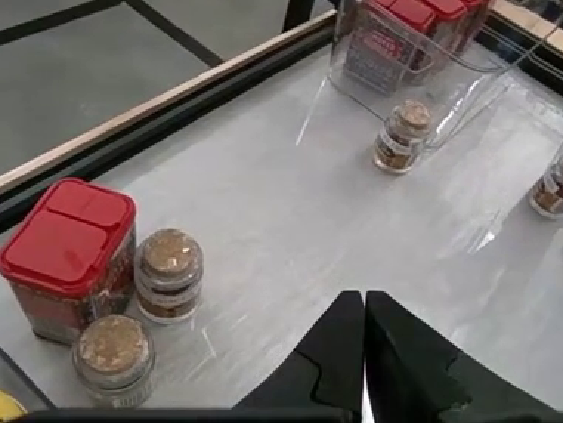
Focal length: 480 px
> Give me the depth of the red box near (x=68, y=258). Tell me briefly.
The distance from the camera to the red box near (x=68, y=258) is 0.246 m.
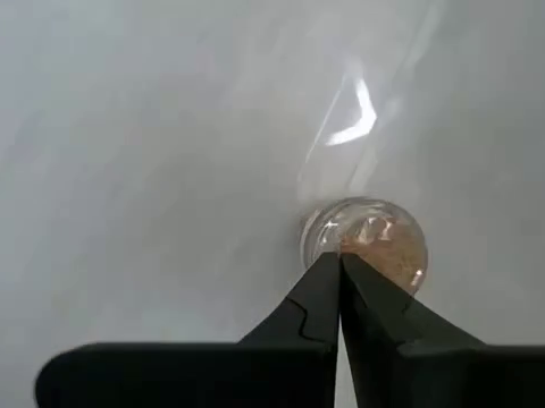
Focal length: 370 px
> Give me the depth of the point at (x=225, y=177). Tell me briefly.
The distance from the camera to the point at (x=225, y=177) is 0.165 m.
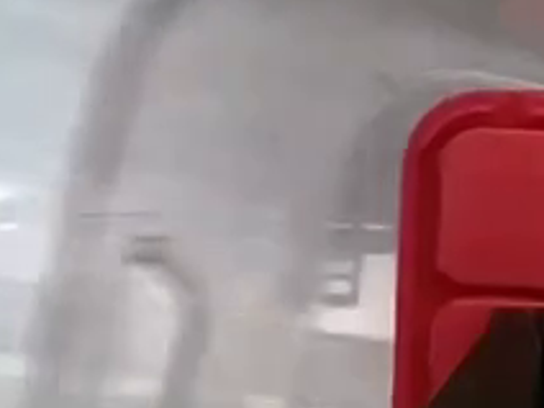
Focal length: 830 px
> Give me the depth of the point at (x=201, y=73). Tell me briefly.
The distance from the camera to the point at (x=201, y=73) is 0.197 m.
